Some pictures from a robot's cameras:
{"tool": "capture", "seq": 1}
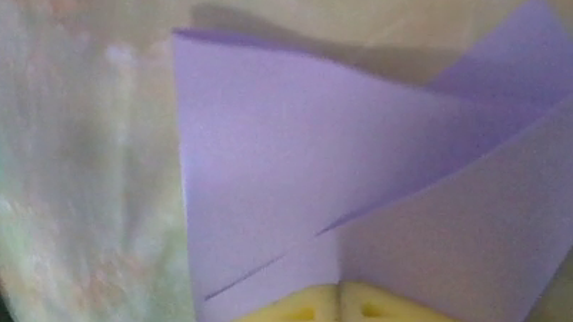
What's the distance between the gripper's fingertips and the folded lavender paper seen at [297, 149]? 1.1 inches.
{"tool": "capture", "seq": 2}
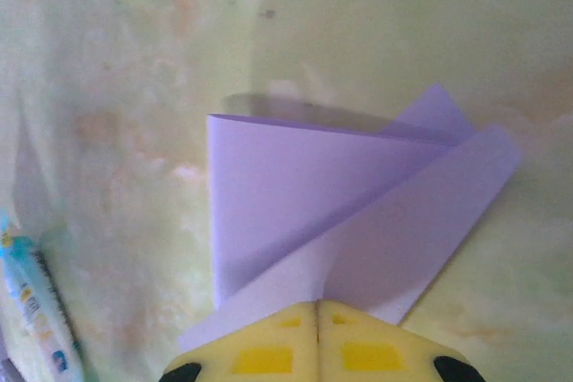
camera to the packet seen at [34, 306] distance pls 11.0 inches.
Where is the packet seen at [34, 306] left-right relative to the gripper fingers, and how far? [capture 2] 8.2 inches left.
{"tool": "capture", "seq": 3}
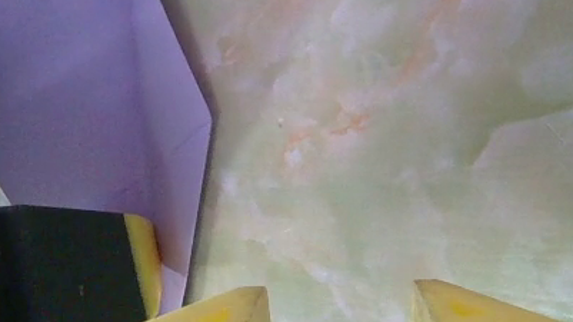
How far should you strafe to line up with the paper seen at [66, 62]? 3.9 inches left.
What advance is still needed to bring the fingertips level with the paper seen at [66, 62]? 4.8 inches.
